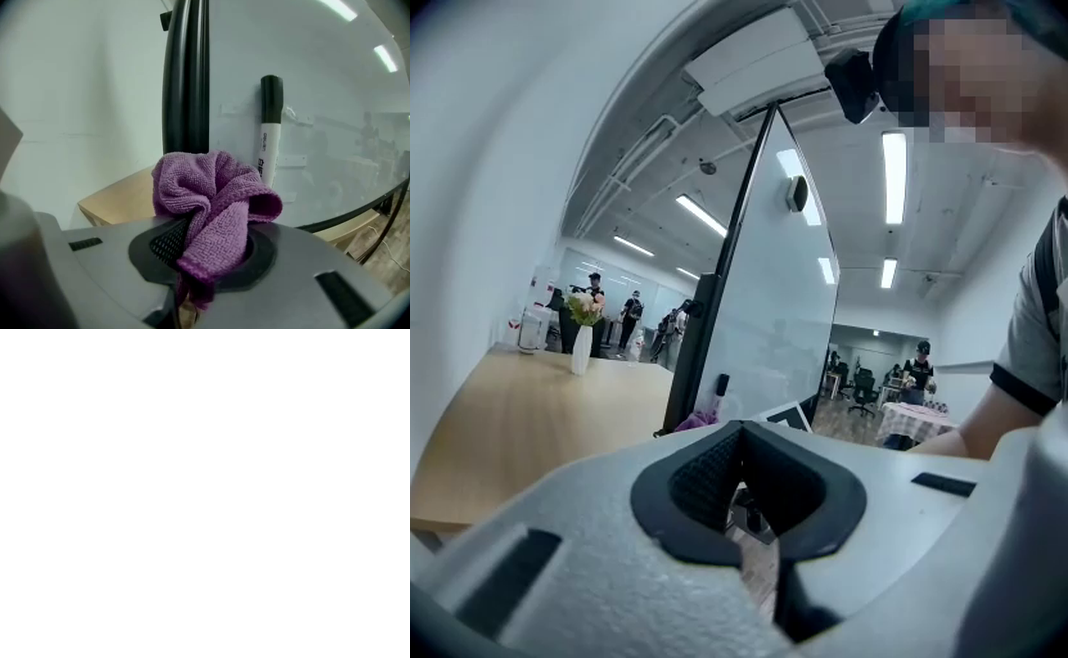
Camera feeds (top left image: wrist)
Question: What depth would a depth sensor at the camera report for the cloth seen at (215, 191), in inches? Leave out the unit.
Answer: 3.5

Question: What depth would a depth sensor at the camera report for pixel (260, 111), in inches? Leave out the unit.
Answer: 3.1

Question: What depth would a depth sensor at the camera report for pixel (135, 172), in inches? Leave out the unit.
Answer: 22.6

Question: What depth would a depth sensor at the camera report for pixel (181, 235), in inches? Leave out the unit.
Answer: 3.1

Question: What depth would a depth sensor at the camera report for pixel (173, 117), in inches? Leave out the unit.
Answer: 3.9

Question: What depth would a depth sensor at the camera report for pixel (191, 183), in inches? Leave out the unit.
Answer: 3.5

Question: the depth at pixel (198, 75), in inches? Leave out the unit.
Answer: 3.6

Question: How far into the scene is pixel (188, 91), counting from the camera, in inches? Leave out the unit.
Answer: 3.7

